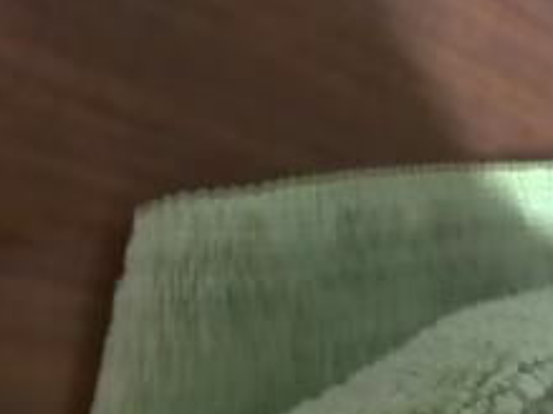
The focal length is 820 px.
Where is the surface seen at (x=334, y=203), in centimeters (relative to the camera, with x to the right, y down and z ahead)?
(1.3, -0.1, 17.6)

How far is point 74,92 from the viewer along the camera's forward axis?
15.4 centimetres

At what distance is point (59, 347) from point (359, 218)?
0.206ft

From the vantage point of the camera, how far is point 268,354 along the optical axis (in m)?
0.165

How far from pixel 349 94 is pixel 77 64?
0.056 meters

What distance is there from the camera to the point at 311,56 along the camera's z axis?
0.176m

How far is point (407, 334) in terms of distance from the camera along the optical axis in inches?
7.06

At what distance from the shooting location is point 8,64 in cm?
15.0

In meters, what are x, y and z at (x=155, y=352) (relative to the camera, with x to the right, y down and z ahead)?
(-0.020, 0.025, 0.155)

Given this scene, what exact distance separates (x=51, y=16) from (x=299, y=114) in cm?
4.9

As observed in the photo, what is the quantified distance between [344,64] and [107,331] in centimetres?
7.2

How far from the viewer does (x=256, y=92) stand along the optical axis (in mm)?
170

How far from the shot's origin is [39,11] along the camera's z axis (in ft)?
0.500

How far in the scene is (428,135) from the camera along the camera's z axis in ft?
0.622

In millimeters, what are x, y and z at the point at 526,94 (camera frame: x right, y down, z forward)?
(64, -29, 204)

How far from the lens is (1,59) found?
0.150 metres

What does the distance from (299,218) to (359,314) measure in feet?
0.080

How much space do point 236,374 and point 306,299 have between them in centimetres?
2.1
